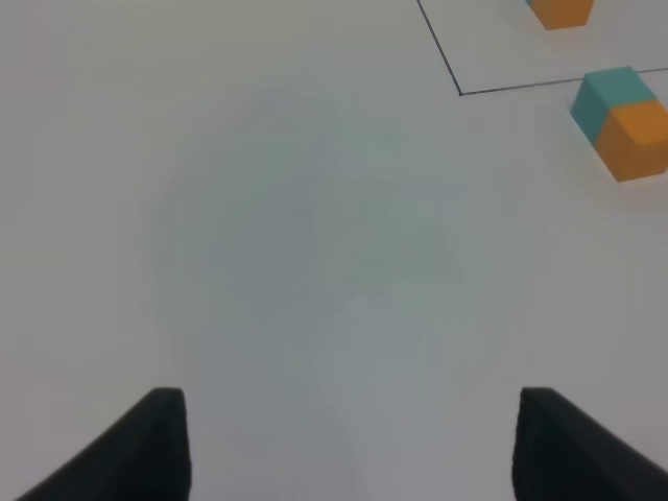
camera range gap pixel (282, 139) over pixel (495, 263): 71 mm.
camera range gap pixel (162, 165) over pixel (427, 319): 80 mm.
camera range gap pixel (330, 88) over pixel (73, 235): 104 mm.
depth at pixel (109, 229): 443 mm.
